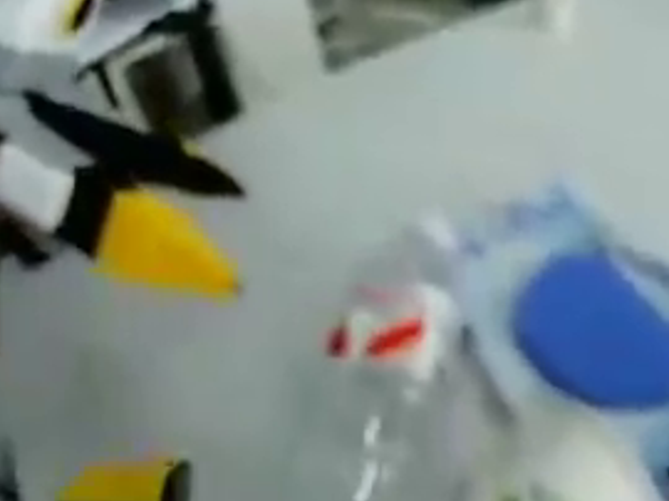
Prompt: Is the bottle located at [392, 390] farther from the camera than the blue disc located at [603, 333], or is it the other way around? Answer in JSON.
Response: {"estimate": "blue disc"}

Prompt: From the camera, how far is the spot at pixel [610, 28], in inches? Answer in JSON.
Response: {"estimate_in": 23.3}

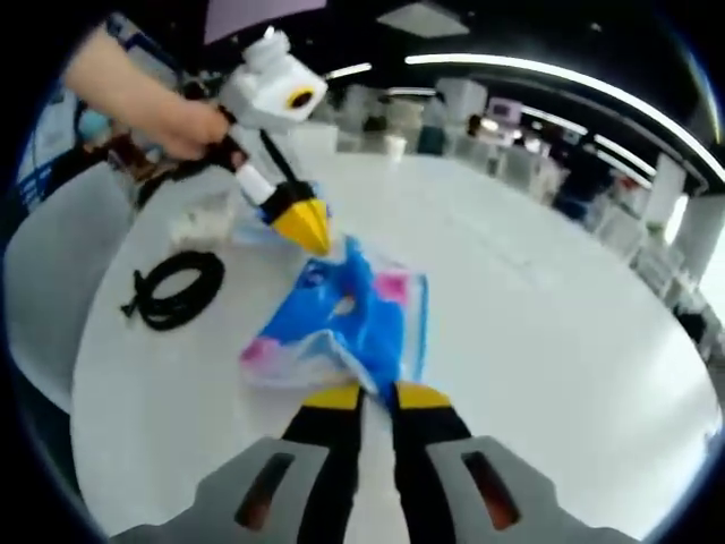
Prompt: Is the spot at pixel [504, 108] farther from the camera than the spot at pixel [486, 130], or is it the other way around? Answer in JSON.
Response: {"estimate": "spot at pixel [486, 130]"}

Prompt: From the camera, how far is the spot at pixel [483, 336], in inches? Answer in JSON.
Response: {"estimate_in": 7.8}

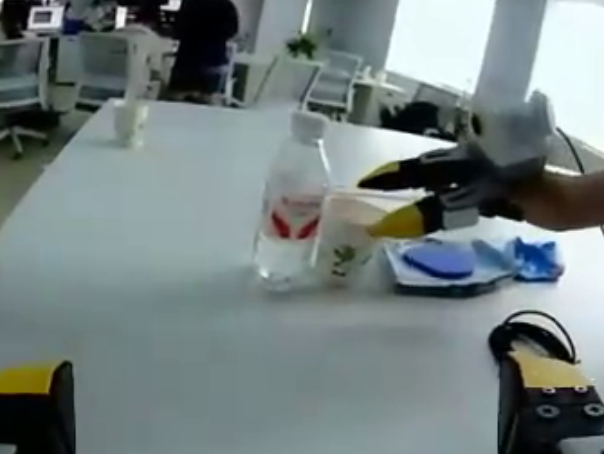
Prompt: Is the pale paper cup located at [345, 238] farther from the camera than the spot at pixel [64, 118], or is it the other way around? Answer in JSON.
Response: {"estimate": "spot at pixel [64, 118]"}

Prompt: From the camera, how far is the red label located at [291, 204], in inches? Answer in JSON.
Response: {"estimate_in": 13.3}

